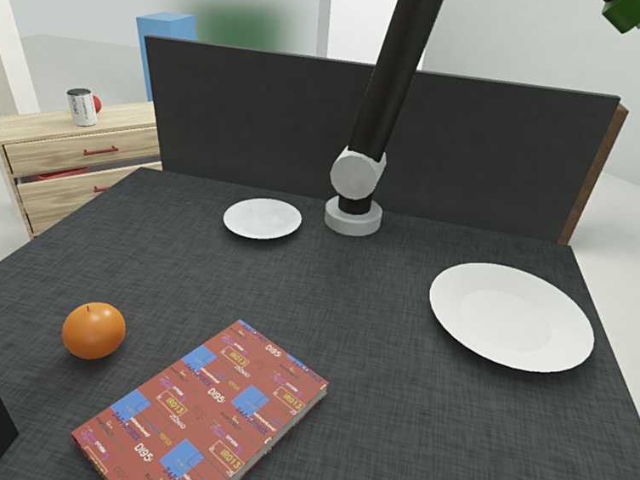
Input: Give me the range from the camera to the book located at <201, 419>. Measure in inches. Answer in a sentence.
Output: The z-distance from the camera to the book located at <201, 419> is 18.7 in.
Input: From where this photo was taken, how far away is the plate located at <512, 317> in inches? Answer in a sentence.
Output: From where the picture was taken, the plate located at <512, 317> is about 26.4 in away.
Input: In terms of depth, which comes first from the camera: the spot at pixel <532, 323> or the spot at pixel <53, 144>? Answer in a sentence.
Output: Between the spot at pixel <532, 323> and the spot at pixel <53, 144>, the one that comes first in depth is the spot at pixel <532, 323>.
